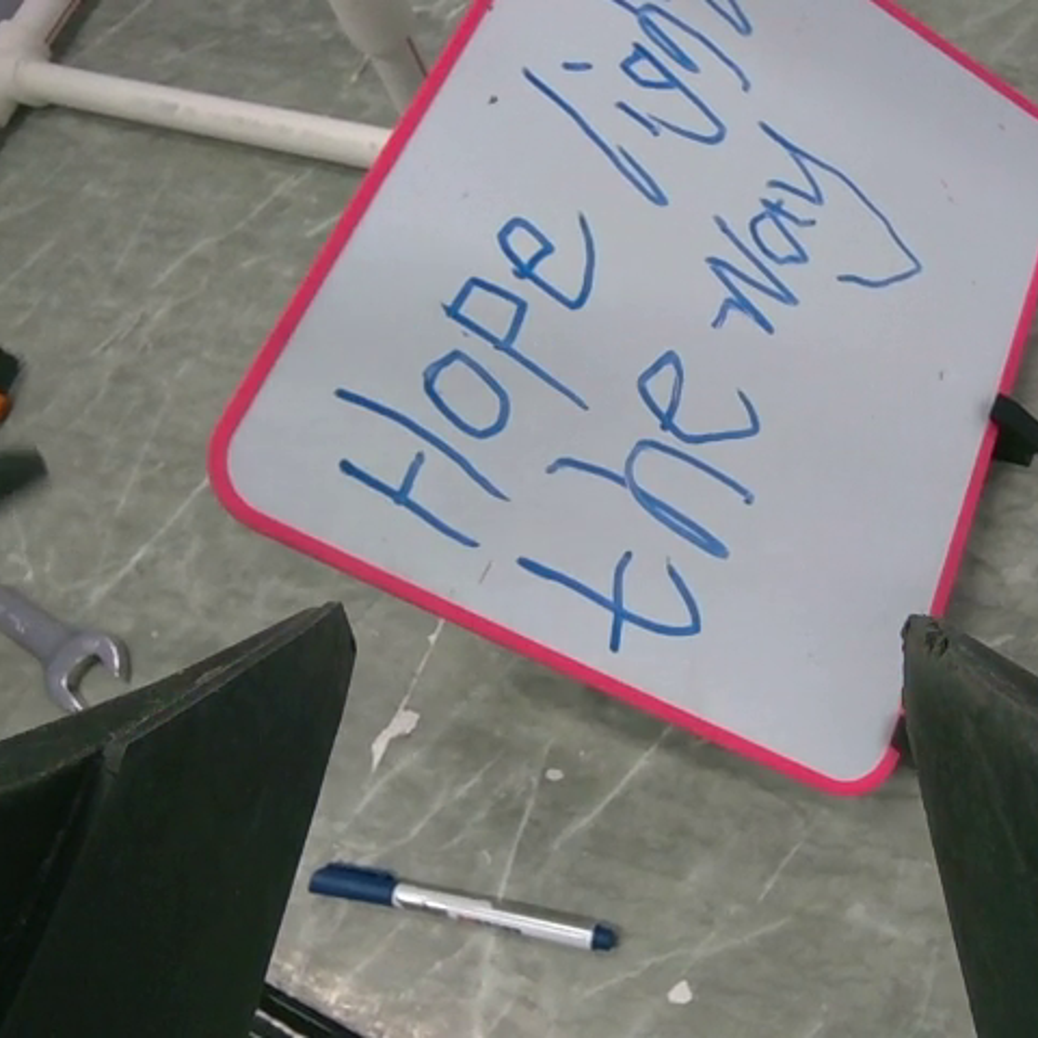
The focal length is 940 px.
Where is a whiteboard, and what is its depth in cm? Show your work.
Location: (634, 368)
Opposite edges: (370, 175), (987, 457)
Apparent span = sqrt((987 - 370)**2 + (457 - 175)**2) = 678 px
True span ~ 27.9 cm
Distance = focal length * true span / apparent span = 940 * 27.9 / 678 = 38.7 cm
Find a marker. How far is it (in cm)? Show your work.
Location: (342, 881)
Opposite edges: (315, 875), (618, 937)
Apparent span = sqrt((618 - 315)**2 + (937 - 875)**2) = 309 px
True span ~ 14.2 cm
Distance = focal length * true span / apparent span = 940 * 14.2 / 309 = 43.2 cm
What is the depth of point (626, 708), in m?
0.436
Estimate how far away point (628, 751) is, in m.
0.428
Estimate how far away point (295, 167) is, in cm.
59.1
